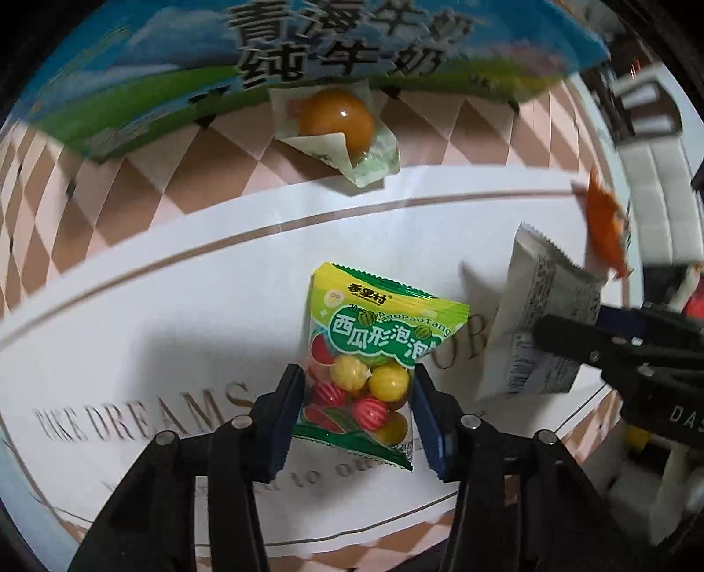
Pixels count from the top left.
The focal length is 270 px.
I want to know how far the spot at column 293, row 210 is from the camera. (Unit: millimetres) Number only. 127
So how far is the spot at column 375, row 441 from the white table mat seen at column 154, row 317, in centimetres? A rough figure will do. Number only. 12
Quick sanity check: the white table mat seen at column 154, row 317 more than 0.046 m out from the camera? Yep
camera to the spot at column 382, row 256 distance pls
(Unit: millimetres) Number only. 138
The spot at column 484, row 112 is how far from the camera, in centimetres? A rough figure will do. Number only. 15
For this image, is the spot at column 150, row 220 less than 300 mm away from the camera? Yep
